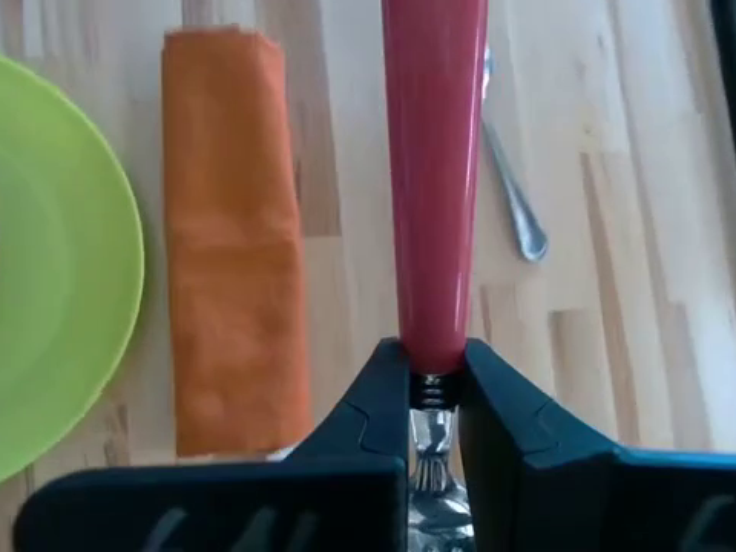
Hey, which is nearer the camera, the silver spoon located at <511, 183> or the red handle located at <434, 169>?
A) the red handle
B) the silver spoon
A
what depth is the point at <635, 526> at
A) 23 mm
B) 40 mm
B
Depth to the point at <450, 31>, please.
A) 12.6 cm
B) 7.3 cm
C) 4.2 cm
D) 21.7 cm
B
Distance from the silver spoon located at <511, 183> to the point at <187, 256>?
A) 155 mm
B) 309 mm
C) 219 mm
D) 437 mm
C
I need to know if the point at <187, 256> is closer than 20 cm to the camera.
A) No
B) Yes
A
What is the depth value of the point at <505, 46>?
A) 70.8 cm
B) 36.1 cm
B
